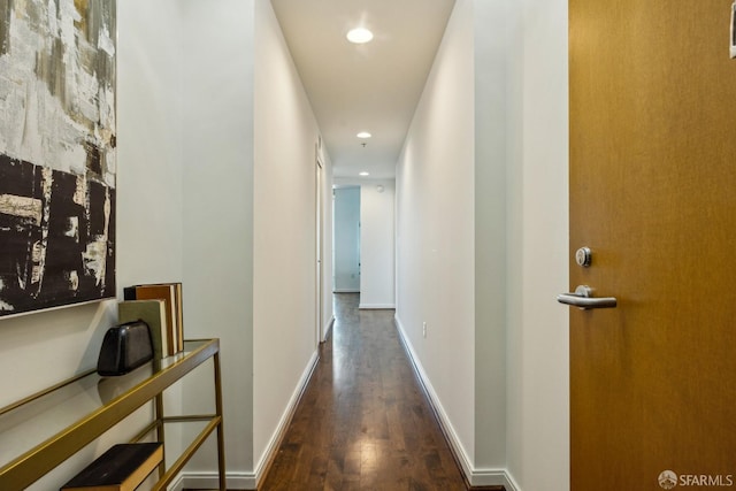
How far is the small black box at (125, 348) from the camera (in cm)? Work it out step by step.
Edge pixels: (99, 351), (154, 351)
Real span ≈ 16.1 cm
Span in pixels = 154 − 99 = 55 px
Focal length ≈ 390 px
Distance from the camera = focal length × real span ÷ span in pixels = 390 × 16.1 ÷ 55 = 114.2 cm
